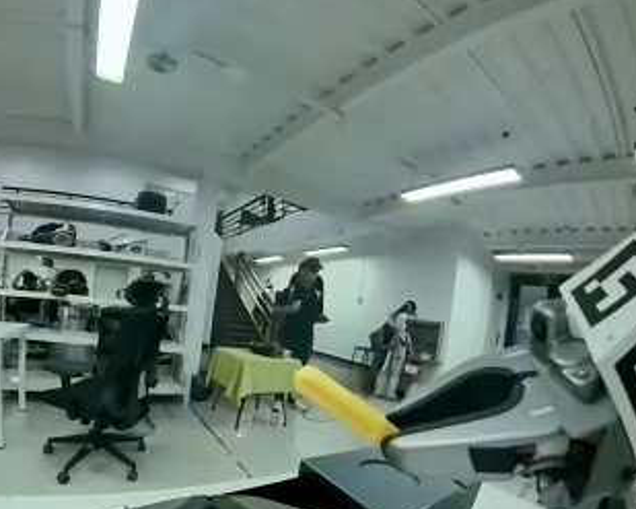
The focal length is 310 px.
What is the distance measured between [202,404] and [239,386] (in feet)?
2.79

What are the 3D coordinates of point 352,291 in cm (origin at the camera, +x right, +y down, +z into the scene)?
(67.4, 68.4, 612.6)

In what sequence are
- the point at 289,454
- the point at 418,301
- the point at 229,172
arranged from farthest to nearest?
1. the point at 418,301
2. the point at 229,172
3. the point at 289,454

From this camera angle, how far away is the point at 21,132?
237.5cm

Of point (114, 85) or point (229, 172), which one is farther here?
point (229, 172)

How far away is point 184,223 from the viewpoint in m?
2.83

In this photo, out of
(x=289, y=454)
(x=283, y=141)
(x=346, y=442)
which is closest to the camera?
(x=289, y=454)

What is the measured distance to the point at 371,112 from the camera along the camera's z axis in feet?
9.54

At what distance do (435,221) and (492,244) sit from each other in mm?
1290

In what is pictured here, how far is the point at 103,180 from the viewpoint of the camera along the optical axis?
6582mm

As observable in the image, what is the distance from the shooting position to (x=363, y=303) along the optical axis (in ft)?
19.41

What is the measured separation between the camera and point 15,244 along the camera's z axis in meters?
1.83

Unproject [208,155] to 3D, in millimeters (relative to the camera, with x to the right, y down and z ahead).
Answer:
(-1209, -1215, 3611)

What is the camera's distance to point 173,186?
7.73m

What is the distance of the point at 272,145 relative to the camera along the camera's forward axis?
3.30 metres

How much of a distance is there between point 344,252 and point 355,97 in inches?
163.84

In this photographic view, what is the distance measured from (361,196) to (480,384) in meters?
4.63

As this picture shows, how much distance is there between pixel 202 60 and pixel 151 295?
1623 mm

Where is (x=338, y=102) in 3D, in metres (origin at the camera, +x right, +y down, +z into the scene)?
(0.203, -1.208, 2.583)

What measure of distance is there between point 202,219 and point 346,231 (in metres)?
3.05

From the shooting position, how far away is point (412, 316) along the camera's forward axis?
514.0cm

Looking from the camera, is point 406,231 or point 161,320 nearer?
point 161,320

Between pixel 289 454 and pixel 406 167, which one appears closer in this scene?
pixel 289 454
